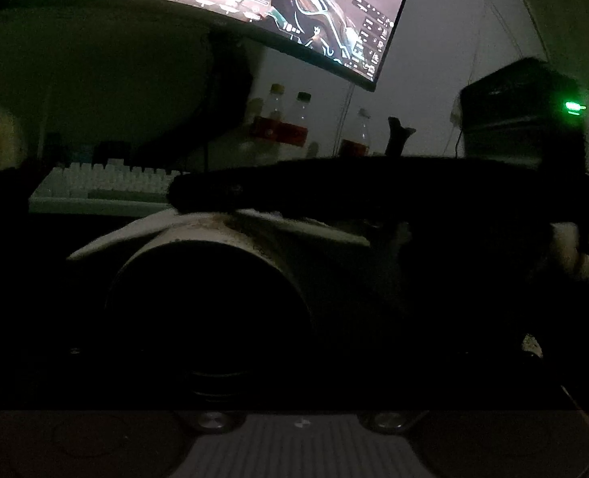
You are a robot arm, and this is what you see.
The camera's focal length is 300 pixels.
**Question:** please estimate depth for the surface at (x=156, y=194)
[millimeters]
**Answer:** 344 millimeters

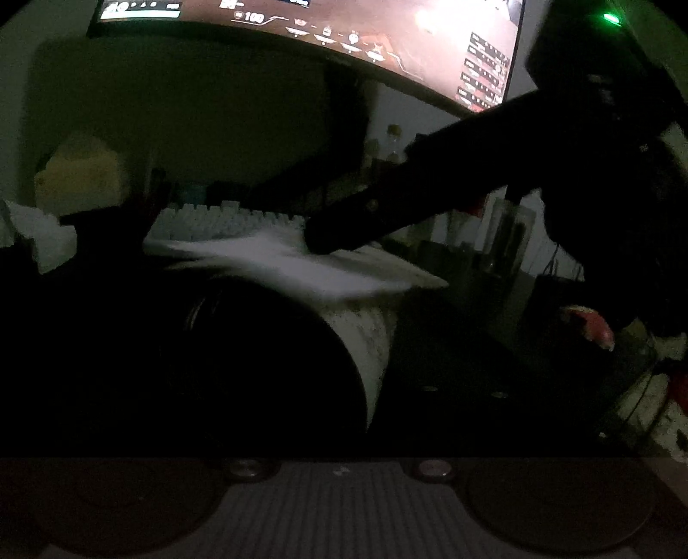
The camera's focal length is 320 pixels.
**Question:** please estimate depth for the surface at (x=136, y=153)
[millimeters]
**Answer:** 466 millimeters

